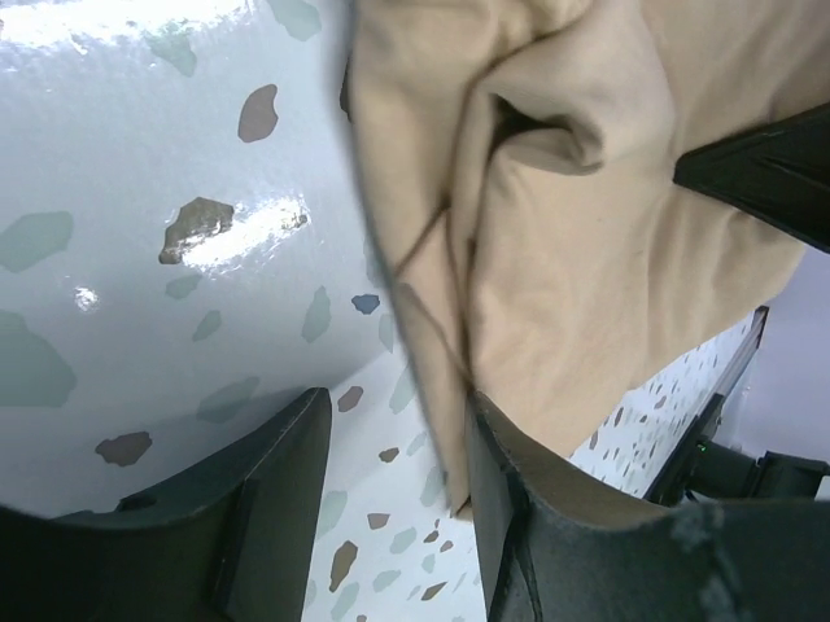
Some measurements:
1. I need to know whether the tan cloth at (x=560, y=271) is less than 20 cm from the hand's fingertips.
Yes
